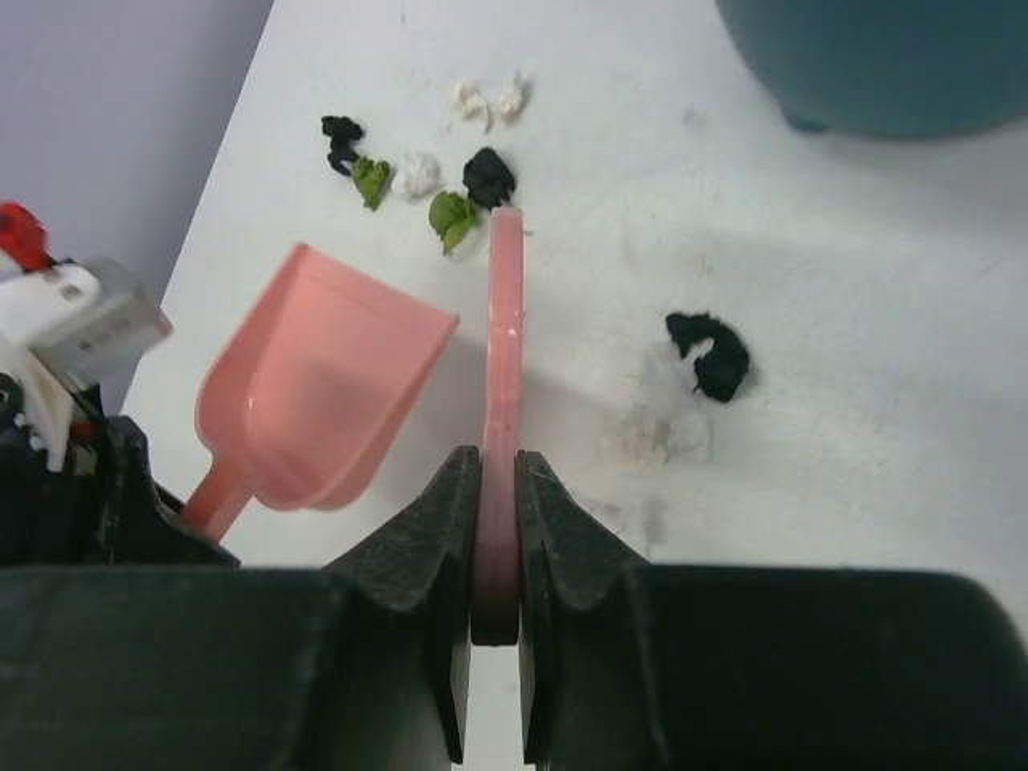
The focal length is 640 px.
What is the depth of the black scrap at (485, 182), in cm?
44.8
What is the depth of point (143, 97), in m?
0.615
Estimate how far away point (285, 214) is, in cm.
57.1
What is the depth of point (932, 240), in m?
0.319
